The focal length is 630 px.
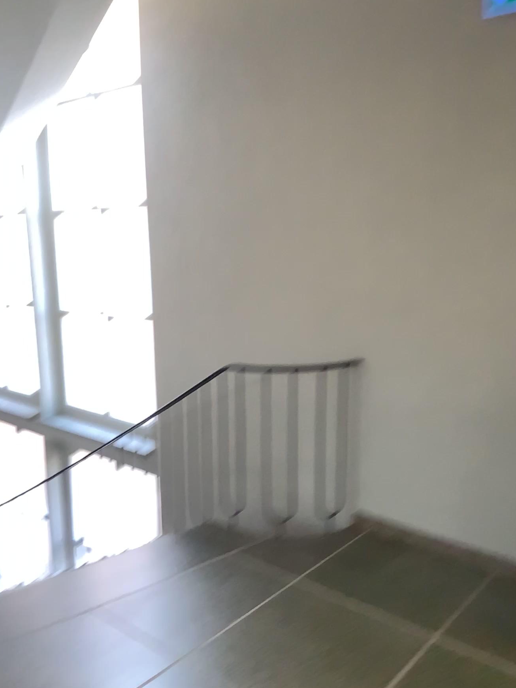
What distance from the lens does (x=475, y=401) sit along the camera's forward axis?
2956 millimetres

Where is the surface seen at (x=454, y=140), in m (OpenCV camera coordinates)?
(0.89, -0.91, 2.86)

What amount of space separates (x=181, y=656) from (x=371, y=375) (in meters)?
1.66

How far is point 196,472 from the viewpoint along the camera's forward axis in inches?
169

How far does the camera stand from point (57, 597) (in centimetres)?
273

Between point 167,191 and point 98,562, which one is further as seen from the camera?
point 167,191

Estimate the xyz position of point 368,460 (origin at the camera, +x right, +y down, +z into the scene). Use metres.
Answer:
(0.60, 0.63, 3.40)

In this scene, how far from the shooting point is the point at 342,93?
3.21 meters

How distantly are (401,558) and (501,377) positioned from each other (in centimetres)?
99

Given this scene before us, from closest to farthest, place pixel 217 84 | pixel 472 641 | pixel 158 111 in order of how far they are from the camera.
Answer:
pixel 472 641 → pixel 217 84 → pixel 158 111

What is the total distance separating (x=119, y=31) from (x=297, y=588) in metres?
3.68

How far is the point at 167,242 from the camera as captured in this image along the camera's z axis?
424cm

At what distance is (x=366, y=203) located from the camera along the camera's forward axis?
3.21 meters

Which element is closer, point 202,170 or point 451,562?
point 451,562

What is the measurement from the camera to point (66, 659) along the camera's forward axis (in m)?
2.32

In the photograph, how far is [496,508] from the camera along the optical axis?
2.96 metres

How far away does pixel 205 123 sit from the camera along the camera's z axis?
3854 millimetres

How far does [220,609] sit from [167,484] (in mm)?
1886

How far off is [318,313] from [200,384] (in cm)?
109

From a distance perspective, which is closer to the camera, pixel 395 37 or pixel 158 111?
pixel 395 37

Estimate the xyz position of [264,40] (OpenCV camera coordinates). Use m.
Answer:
(0.04, -1.66, 3.49)

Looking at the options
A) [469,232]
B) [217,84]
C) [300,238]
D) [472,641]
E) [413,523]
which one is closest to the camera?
[472,641]

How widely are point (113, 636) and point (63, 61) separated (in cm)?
327
